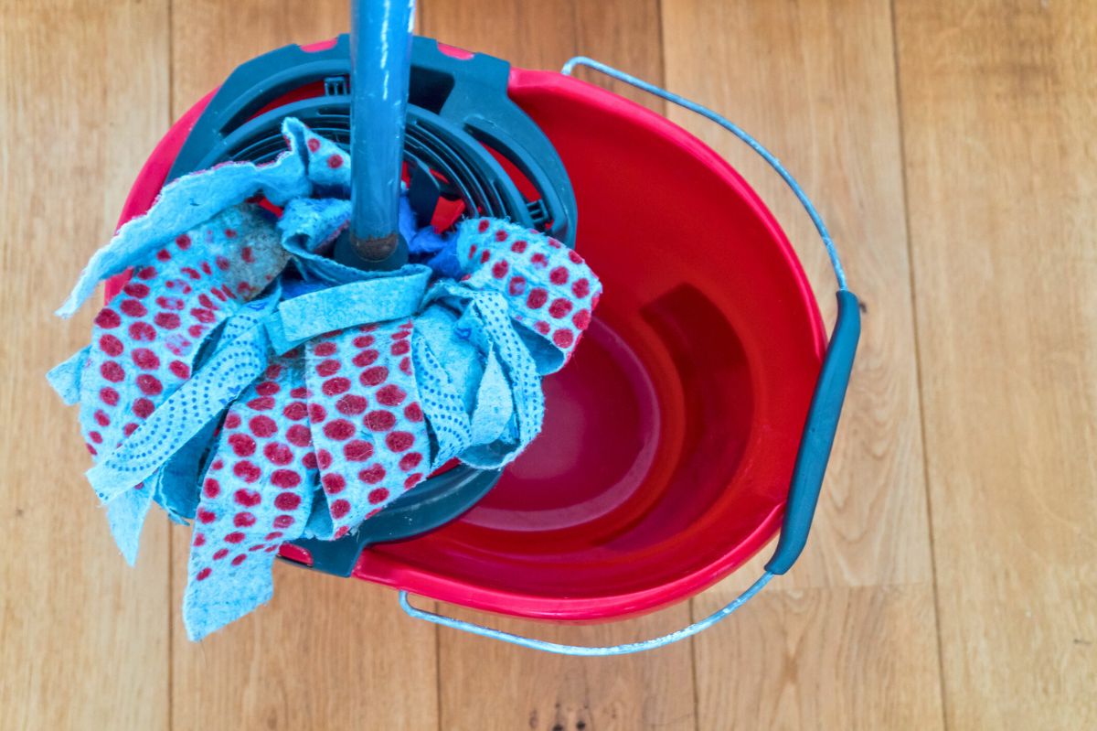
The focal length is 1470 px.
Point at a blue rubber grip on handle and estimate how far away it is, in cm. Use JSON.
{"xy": [818, 435], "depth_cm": 61.2}
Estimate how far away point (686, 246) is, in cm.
70.0
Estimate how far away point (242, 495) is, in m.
0.574
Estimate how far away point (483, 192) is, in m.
0.630
